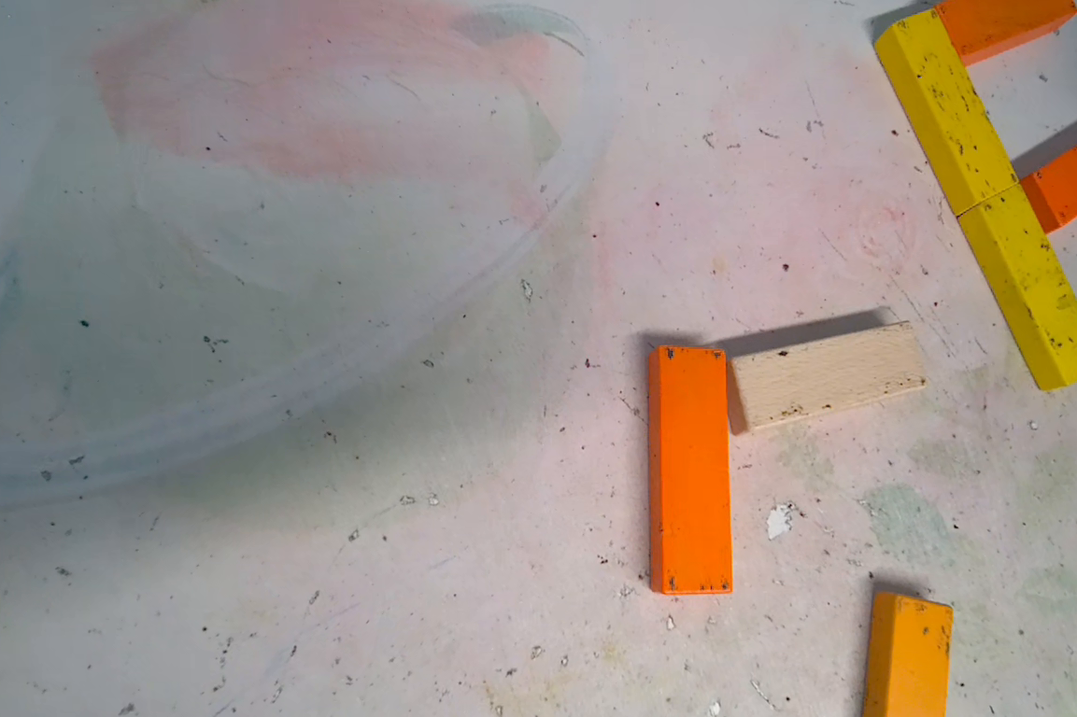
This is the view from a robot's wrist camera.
breadth of the orange block near <687, 374> (cm) = 3.1
the orange block near <687, 374> camera range (cm) = 24.3
